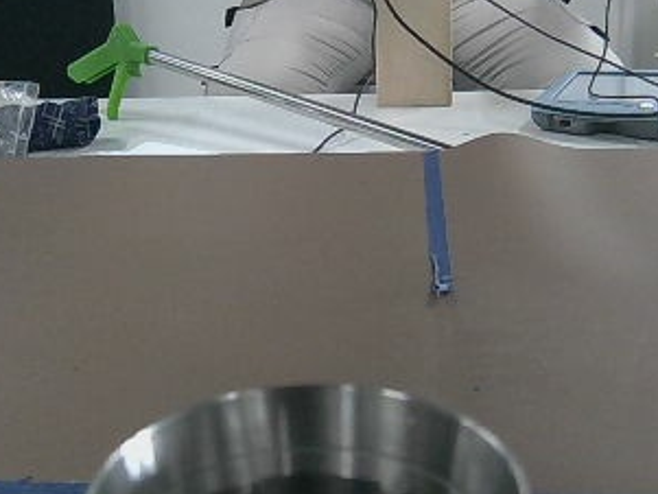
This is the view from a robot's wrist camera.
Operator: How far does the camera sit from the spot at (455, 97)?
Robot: approx. 51.9 in
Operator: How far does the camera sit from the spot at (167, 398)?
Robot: approx. 14.7 in
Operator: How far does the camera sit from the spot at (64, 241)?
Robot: approx. 21.3 in
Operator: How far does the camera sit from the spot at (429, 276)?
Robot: approx. 18.8 in
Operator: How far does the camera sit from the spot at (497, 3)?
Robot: approx. 60.7 in
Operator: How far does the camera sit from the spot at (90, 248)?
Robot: approx. 20.8 in
